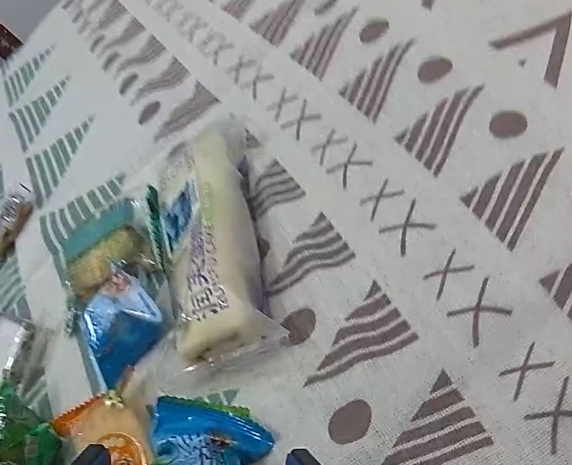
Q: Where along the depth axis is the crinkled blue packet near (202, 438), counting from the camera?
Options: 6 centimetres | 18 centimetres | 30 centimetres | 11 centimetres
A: 18 centimetres
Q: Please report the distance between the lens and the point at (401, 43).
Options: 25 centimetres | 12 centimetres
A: 25 centimetres
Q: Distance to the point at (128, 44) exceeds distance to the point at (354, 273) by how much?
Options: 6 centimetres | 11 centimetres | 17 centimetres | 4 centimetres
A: 17 centimetres
